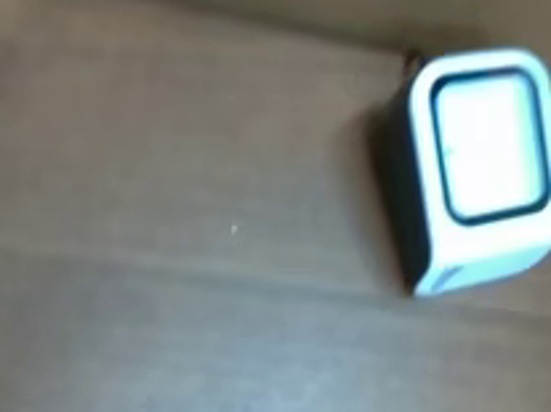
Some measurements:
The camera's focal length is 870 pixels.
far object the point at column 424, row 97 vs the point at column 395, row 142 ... point at column 395, row 142
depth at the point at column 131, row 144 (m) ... 0.51
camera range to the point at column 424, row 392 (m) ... 0.50
